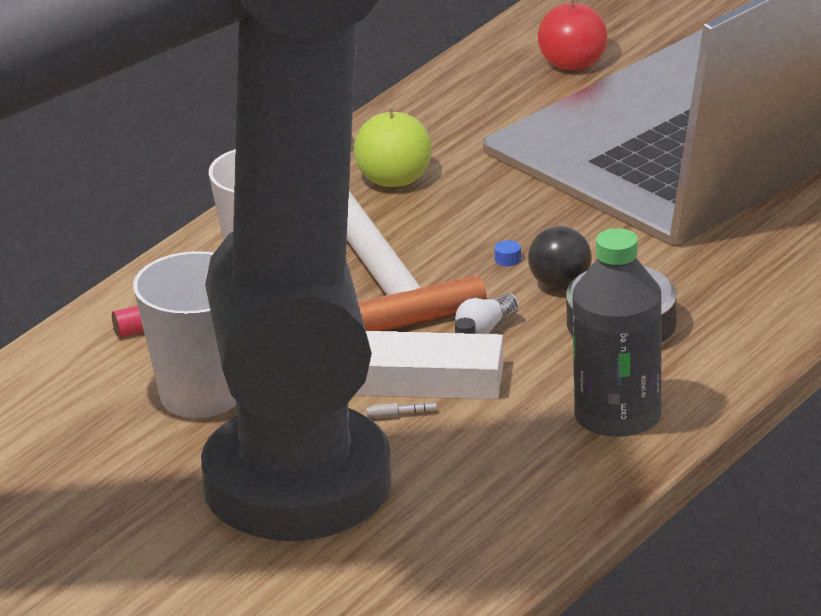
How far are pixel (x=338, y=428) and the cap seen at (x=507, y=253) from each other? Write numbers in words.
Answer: One foot.
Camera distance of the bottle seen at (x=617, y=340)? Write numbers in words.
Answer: Nine feet.
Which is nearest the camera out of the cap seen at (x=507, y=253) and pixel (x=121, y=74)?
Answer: The cap seen at (x=507, y=253).
